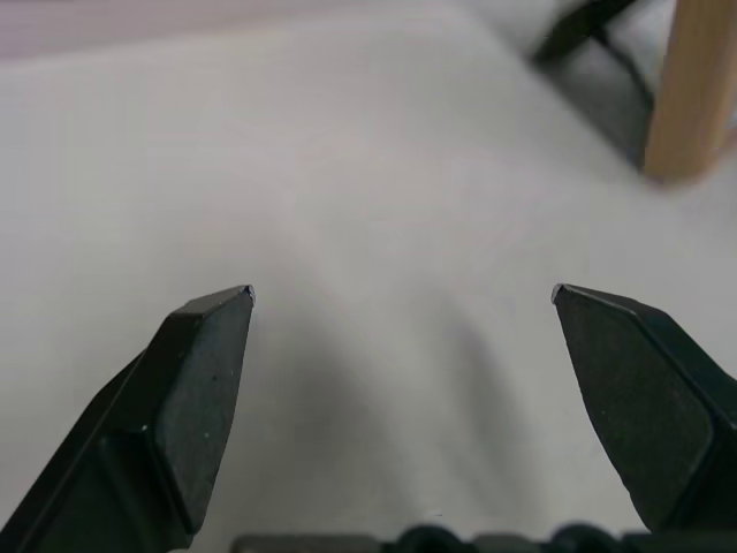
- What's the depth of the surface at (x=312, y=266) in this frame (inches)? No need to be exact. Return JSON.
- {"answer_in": 6}
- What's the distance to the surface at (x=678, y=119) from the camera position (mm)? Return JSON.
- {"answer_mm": 192}
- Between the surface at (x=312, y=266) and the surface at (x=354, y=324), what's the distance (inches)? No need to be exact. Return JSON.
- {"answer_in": 1}
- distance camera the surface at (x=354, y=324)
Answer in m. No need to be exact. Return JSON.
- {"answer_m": 0.14}
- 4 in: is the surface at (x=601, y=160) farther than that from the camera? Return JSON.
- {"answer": true}
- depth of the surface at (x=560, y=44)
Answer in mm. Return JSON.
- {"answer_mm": 251}
